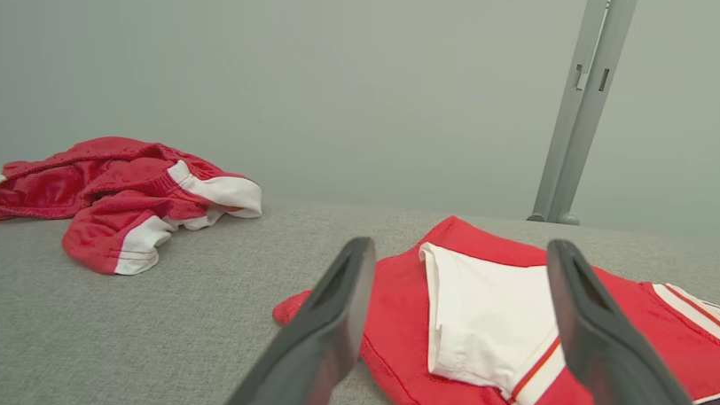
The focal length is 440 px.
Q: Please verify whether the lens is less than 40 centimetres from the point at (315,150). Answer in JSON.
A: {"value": false}
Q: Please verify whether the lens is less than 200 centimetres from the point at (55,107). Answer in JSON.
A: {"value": true}
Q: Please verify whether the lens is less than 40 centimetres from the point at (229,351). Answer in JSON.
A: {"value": true}
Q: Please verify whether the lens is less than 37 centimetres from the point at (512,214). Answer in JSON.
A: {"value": false}
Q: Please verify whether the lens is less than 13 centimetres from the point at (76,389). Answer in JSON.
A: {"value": false}
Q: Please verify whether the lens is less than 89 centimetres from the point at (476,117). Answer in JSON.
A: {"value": true}
